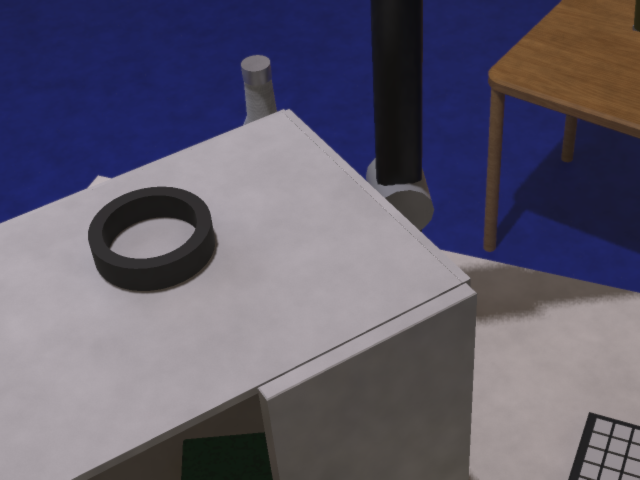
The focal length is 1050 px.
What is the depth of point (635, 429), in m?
1.045
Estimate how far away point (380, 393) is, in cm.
79.5
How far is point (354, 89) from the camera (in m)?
2.854
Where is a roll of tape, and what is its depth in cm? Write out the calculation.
Pixel: (158, 266)
Endpoints: (92, 253), (211, 223)
Span in the image = sqrt((211 - 92)^2 + (253 - 223)^2) = 123 px
Real span: about 9.6 cm
Distance = focal length * real span / span in the image = 1050 * 9.6 / 123 = 82.0 cm
